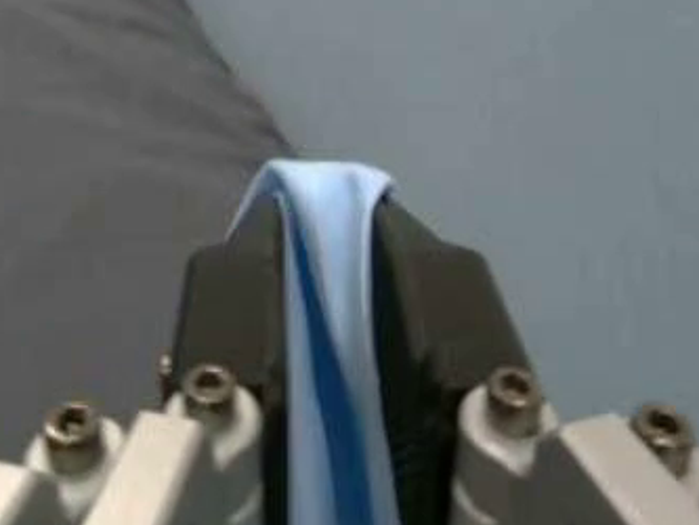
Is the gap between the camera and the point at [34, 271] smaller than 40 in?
yes
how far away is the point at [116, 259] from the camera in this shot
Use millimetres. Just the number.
477
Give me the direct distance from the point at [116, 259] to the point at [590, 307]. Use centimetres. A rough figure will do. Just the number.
36
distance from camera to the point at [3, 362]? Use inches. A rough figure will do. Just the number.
15
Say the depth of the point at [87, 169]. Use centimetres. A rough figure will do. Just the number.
52
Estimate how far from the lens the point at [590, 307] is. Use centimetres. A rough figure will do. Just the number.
55
